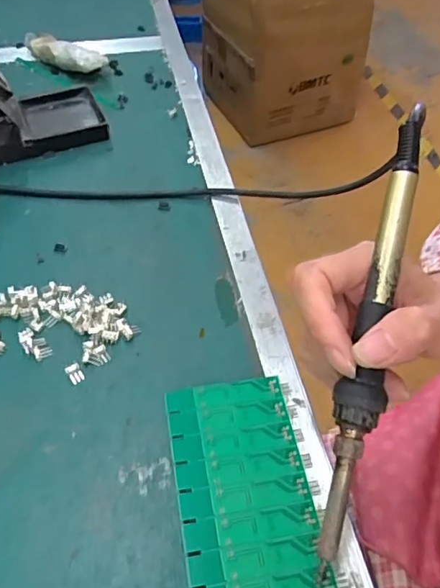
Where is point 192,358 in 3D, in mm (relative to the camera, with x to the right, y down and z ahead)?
(-16, 38, 326)

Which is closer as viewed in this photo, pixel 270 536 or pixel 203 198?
pixel 270 536

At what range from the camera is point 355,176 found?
1.736 meters

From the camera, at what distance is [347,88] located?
5.765 feet

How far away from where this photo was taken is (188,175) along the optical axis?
43.3 centimetres

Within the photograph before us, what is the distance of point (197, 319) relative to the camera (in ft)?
1.132

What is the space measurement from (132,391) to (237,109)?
1.536 meters

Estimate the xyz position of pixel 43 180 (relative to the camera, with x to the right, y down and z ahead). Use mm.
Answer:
(-137, -88, 429)

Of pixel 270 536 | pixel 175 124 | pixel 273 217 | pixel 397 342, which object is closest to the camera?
pixel 397 342

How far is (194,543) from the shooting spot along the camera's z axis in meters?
0.248

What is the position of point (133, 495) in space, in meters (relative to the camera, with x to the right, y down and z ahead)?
(-0.042, 0.099, 0.274)

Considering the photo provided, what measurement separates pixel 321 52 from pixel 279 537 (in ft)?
5.283

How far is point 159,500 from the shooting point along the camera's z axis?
0.271m

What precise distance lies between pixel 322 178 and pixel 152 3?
110.1 centimetres

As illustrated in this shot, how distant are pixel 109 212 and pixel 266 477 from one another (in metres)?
0.228

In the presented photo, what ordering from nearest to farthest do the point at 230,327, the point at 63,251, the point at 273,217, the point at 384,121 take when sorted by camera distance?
1. the point at 230,327
2. the point at 63,251
3. the point at 273,217
4. the point at 384,121

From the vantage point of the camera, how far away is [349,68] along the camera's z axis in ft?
5.626

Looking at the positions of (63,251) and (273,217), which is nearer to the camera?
(63,251)

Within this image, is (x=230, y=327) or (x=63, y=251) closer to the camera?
(x=230, y=327)

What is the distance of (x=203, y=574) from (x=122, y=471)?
0.219ft

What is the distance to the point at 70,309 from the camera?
34.3 centimetres

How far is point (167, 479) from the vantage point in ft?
0.910

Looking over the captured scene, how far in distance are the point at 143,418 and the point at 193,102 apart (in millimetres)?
310
